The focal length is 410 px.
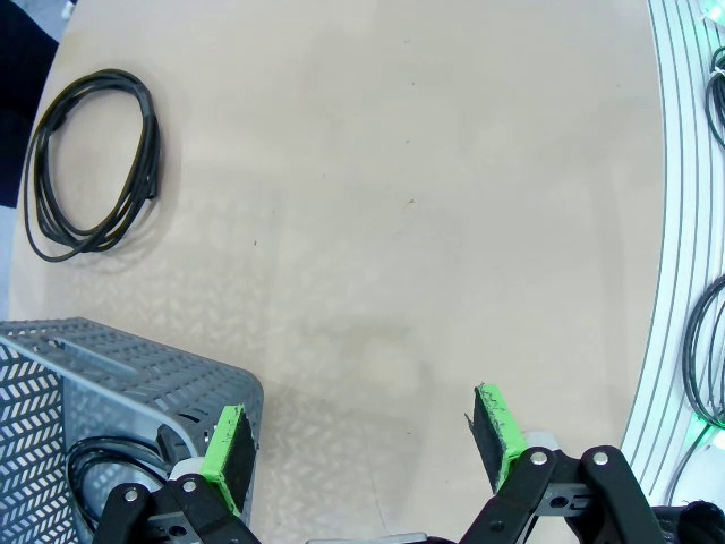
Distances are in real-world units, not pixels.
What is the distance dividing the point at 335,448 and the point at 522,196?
0.23 m

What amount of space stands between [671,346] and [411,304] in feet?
1.27

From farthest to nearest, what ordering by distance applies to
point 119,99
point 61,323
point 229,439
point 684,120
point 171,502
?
point 684,120, point 119,99, point 61,323, point 229,439, point 171,502

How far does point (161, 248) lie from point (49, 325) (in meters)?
0.11

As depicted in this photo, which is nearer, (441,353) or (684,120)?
(441,353)

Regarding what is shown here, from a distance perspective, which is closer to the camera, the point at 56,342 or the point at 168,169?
the point at 56,342

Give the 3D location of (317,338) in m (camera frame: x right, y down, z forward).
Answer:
(-0.031, 0.043, 0.290)

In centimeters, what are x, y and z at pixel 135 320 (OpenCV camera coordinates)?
(-18.6, 3.5, 30.1)

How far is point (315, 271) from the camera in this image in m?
0.29

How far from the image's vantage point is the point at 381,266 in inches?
11.23

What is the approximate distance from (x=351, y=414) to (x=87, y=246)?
0.806ft

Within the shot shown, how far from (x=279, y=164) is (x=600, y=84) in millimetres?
267

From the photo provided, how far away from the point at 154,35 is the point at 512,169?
33.0 cm

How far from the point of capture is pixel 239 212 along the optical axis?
11.48 inches

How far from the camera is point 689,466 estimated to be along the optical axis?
39.3cm

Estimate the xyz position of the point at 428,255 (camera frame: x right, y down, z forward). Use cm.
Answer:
(4.7, -1.5, 28.3)

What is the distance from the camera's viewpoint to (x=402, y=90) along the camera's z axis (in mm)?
280

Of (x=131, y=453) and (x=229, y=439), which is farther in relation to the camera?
(x=131, y=453)

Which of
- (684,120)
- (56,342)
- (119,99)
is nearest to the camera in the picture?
(56,342)

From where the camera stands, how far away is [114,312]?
30.3 centimetres

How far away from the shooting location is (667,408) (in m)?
0.41

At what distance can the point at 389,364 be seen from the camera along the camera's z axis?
28.7 cm

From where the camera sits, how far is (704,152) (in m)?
0.40
